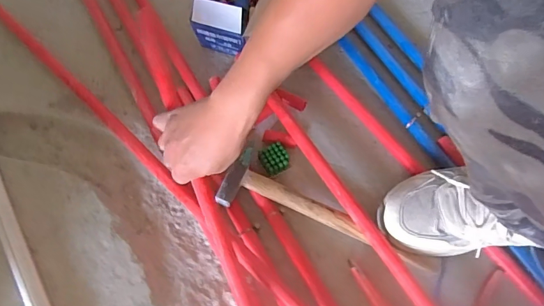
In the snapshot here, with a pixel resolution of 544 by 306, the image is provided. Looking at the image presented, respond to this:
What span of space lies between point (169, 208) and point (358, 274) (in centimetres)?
28.7

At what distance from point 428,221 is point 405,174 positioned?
0.358 feet

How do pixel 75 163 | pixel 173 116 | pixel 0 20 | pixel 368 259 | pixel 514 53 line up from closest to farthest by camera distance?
pixel 514 53, pixel 173 116, pixel 368 259, pixel 75 163, pixel 0 20

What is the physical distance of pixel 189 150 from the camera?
1.499 feet

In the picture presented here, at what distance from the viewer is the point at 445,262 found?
0.524 metres

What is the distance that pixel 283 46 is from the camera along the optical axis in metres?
0.415

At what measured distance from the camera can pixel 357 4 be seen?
401 millimetres

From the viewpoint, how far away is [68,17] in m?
0.725

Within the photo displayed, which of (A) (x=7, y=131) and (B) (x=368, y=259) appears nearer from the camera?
(B) (x=368, y=259)

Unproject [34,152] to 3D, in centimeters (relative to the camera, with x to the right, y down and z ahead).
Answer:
(-39.3, 0.0, 65.5)

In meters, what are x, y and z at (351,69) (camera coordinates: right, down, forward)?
(0.133, -0.140, 0.659)

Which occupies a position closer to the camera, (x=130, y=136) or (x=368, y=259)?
(x=368, y=259)

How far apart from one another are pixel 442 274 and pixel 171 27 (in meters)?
0.594

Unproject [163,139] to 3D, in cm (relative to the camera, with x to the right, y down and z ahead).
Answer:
(-14.0, -1.8, 50.9)

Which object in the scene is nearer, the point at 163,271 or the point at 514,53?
the point at 514,53

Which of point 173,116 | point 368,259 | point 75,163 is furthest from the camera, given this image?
point 75,163

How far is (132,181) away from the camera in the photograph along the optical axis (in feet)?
2.037

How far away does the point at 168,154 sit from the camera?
18.95 inches

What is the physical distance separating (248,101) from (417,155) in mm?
297

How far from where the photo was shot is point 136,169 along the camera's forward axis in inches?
24.43

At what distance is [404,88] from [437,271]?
292 mm

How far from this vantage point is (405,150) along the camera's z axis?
0.600m

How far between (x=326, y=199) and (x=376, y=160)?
10.1 centimetres
